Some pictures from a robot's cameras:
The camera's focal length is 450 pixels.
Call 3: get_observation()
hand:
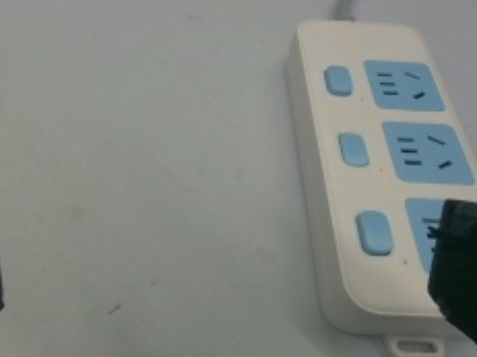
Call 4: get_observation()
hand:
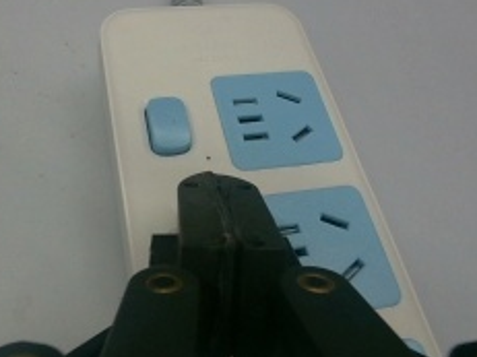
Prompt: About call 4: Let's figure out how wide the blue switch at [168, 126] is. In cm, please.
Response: Just about 1.2 cm.

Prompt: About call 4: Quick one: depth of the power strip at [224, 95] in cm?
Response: It's roughly 13.6 cm from the lens.

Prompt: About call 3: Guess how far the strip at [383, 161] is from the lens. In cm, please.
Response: It's 19.5 cm away.

